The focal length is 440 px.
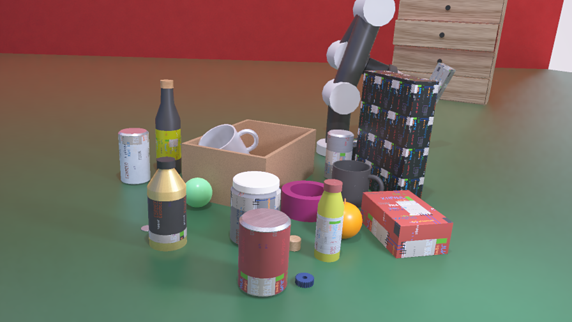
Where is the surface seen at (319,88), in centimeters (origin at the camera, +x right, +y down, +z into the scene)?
(20.8, -44.9, 273.9)

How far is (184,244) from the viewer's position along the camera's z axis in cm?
76.3

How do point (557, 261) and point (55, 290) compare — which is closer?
point (55, 290)

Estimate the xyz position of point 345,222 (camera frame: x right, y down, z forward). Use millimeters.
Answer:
(106, 110, 788)

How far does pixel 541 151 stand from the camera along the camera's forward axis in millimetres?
1526

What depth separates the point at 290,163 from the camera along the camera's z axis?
3.281ft

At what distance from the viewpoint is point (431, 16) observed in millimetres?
2462

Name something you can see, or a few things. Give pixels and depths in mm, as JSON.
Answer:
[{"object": "can", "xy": [263, 252], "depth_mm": 607}, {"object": "box", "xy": [396, 128], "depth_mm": 960}, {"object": "mug", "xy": [354, 179], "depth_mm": 944}]

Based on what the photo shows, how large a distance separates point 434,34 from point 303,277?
6.915 ft

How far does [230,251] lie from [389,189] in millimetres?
419

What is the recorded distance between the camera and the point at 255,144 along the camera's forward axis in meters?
0.996

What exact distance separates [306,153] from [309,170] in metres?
0.065

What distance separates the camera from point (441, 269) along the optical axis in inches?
28.98

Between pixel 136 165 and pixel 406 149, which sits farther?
pixel 136 165

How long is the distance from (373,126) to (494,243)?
365 mm

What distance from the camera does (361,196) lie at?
3.153ft

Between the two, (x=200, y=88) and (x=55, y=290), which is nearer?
(x=55, y=290)

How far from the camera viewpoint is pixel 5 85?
7.270 ft
